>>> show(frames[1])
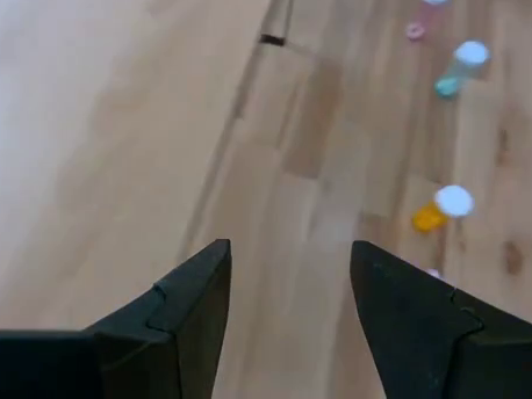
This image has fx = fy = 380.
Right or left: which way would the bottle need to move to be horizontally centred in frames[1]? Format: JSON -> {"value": "left"}
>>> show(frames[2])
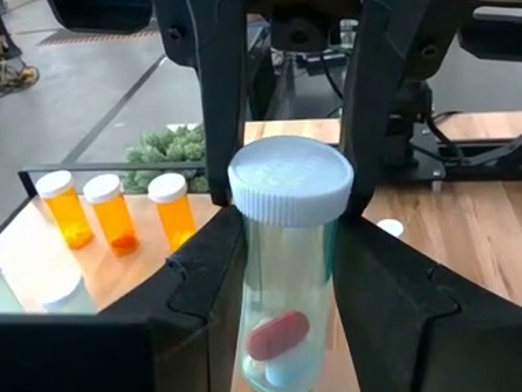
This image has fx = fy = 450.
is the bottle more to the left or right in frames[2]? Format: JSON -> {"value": "left"}
